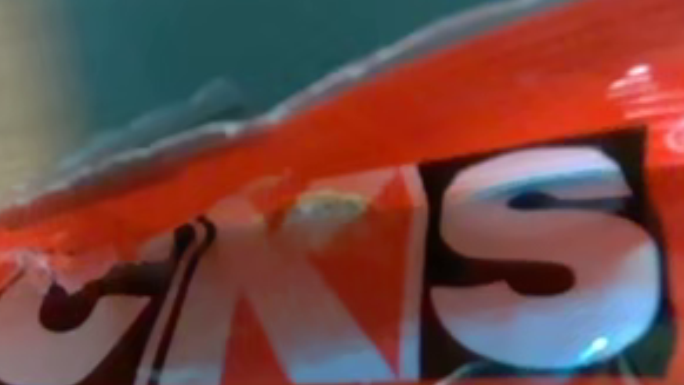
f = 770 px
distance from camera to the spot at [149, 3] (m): 0.30
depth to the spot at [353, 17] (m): 0.31
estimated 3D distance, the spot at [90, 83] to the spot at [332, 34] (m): 0.09
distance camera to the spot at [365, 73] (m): 0.30
